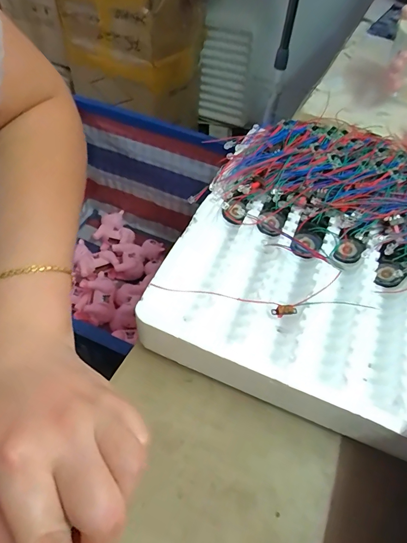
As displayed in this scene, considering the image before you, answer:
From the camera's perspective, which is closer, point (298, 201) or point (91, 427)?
point (91, 427)

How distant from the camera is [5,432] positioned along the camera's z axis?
0.513 ft

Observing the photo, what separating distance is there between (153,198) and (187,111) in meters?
0.57

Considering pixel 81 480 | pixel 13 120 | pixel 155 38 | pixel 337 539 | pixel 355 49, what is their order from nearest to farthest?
1. pixel 81 480
2. pixel 337 539
3. pixel 13 120
4. pixel 355 49
5. pixel 155 38

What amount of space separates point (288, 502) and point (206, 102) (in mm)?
1684

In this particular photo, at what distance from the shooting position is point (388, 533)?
0.21 m

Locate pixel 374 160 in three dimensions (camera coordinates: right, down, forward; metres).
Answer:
(0.152, -0.098, 0.328)

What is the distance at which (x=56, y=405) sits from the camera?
17.3cm

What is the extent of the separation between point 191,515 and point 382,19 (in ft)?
2.62

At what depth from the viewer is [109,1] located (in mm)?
1168

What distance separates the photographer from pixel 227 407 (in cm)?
24.4

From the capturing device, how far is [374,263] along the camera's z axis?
0.28m

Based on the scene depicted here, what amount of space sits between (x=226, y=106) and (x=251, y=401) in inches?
62.35

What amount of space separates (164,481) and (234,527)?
4.5 centimetres

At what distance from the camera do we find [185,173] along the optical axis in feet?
3.47

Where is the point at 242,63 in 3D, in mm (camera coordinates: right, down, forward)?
(154, -830, 1480)

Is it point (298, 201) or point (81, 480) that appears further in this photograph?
point (298, 201)

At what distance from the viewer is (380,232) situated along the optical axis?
0.30 m

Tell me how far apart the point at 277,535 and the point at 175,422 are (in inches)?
3.28

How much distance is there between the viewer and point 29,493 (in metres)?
0.15

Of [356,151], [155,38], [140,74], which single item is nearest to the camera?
[356,151]

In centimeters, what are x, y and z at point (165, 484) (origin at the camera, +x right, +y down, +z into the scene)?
(-2.2, 12.3, 21.4)

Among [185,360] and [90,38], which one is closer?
[185,360]
